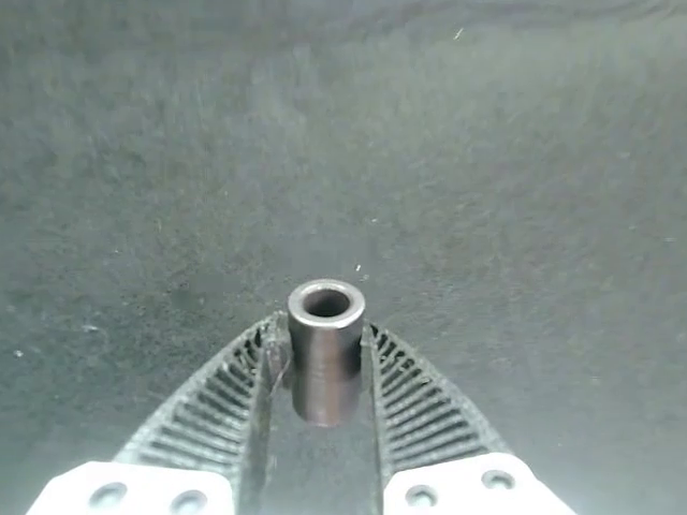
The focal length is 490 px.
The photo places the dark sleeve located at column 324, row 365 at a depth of 12.1 cm.
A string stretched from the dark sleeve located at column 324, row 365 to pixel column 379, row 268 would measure 6.5 cm.
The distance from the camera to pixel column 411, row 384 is 10.2 cm.
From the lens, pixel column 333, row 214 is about 18.1 cm away.
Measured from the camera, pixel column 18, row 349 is 14.6 cm away.
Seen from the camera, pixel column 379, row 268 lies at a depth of 18.0 cm.
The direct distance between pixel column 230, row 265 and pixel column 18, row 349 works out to 6.7 cm.
